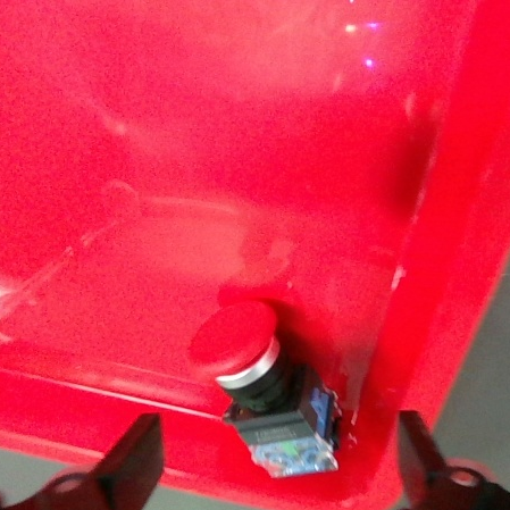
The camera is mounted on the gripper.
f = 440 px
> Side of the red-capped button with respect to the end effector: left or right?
Left.
